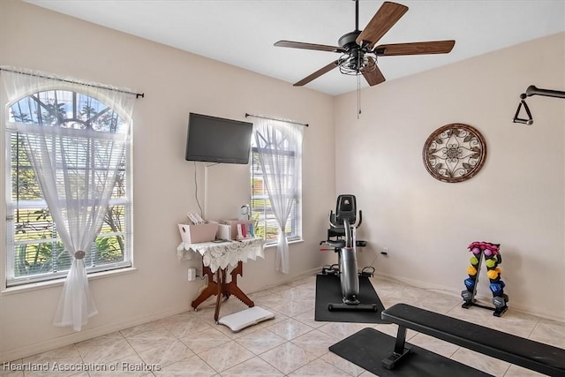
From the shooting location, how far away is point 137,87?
3275 millimetres

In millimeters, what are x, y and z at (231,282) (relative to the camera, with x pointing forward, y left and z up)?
(3688, 598, -1103)

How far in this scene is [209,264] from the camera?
3.27 meters

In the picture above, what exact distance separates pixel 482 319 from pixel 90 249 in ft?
13.5

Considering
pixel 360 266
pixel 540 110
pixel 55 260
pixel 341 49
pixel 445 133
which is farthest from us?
pixel 360 266

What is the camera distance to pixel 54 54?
2811 mm

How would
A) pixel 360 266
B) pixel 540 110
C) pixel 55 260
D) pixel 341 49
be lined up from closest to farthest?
1. pixel 341 49
2. pixel 55 260
3. pixel 540 110
4. pixel 360 266

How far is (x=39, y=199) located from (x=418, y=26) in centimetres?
392

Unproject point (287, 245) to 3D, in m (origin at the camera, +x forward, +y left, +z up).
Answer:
(4.59, -0.07, -0.84)

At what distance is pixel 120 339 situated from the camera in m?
2.95

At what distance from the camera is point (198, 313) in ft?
11.6

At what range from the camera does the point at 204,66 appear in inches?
150

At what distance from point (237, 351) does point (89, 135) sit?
7.90ft

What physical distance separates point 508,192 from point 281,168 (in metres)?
2.85

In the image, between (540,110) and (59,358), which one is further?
(540,110)

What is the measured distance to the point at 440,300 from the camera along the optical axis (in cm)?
389

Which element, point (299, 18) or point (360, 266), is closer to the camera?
point (299, 18)

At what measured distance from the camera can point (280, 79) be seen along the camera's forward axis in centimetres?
460

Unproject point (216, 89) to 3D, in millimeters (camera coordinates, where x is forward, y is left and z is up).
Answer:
(3922, 825, 1240)

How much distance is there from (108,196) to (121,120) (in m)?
0.79

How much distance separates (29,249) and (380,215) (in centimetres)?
435

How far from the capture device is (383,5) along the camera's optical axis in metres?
1.73

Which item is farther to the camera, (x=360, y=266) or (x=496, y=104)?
(x=360, y=266)
